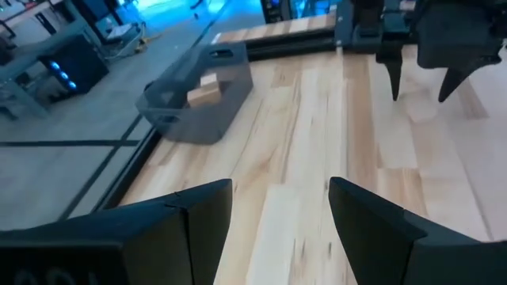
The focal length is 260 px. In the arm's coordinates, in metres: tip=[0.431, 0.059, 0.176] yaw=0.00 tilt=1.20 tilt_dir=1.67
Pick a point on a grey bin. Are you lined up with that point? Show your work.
Grey bin: pixel (198, 125)
Where the gripper would land if lowered straight down: below the image
Error right in the image: about -0.137 m
Error up in the image: about 0.246 m
Image right, in the arm's axes = (cos(yaw), sin(yaw)) = (cos(0.00), sin(0.00)) = (1.000, 0.000)
Image up, in the arm's axes = (-sin(yaw), cos(yaw)) = (0.000, 1.000)
Move = error right * image right + error up * image up = -0.137 * (1.000, 0.000) + 0.246 * (0.000, 1.000) = (-0.137, 0.246) m
Goal = tip + move = (0.431, 0.059) + (-0.137, 0.246) = (0.294, 0.305) m
Length of the move = sqrt((-0.137)^2 + 0.246^2) = 0.282 m
Lined up (within 0.02 m)? 0.282 >= 0.02, so no
